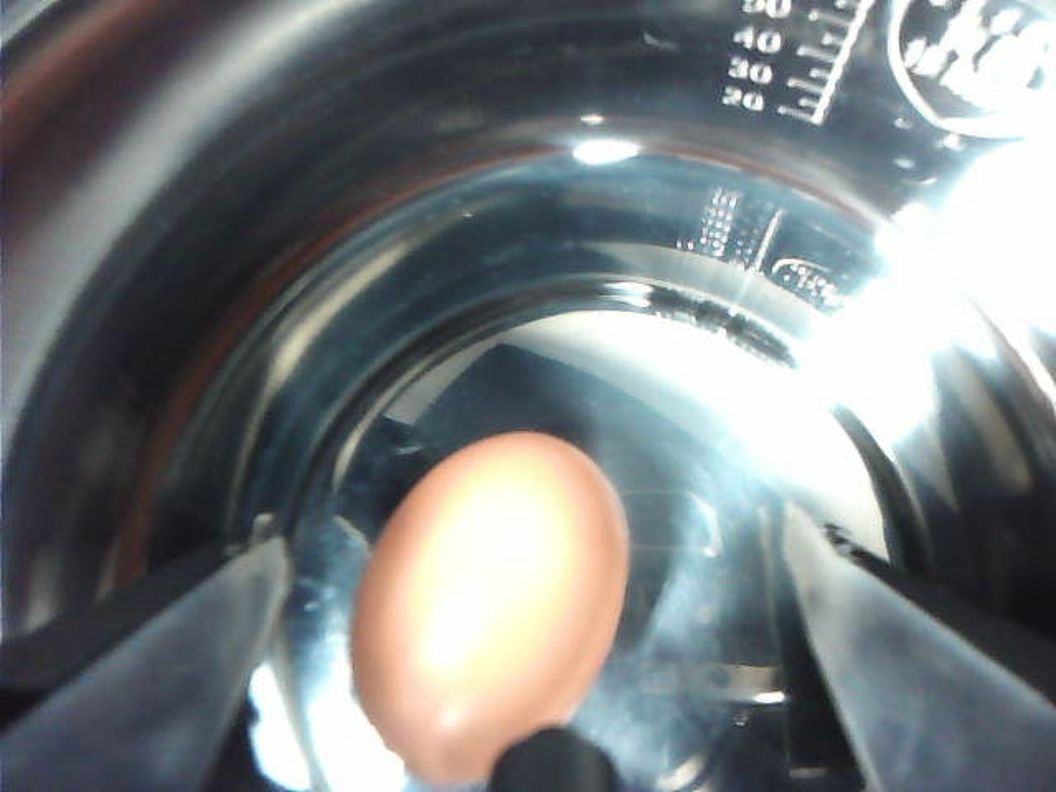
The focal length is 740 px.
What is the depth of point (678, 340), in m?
0.158
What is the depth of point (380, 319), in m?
0.153
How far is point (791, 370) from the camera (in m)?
0.153
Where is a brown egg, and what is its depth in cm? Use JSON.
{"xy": [490, 603], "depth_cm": 10.7}
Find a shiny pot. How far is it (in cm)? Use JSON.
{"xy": [495, 215], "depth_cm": 14.2}
